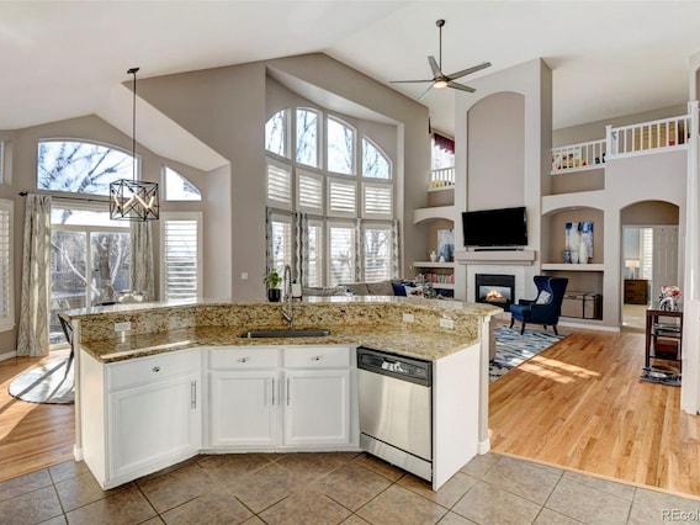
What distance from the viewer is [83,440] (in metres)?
2.83

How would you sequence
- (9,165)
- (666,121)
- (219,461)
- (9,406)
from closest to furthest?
(219,461) < (9,406) < (9,165) < (666,121)

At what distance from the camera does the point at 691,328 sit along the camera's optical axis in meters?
3.78

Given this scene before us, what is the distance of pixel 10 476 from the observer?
8.71 feet

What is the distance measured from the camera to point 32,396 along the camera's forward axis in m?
4.16

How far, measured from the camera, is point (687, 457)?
291 centimetres

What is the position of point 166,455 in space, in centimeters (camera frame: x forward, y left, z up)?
(266, 123, -130)

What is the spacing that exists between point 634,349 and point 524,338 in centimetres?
157

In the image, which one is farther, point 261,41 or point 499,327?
point 499,327

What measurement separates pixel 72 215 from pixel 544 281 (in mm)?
8187

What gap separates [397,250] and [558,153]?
421 centimetres

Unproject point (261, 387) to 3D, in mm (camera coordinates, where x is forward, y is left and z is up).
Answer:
(2803, 624, -887)

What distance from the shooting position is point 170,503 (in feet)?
7.72

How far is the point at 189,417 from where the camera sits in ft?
9.07

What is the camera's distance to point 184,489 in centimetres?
248

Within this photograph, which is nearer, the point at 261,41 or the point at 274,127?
the point at 261,41

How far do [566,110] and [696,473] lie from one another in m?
10.1

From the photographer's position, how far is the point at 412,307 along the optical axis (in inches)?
128

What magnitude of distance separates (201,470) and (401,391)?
1471mm

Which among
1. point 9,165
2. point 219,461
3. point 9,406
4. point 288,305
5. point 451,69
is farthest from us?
point 451,69

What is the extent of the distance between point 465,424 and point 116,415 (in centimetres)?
228

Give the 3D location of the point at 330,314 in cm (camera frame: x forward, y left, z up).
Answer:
(338, 16, -45)
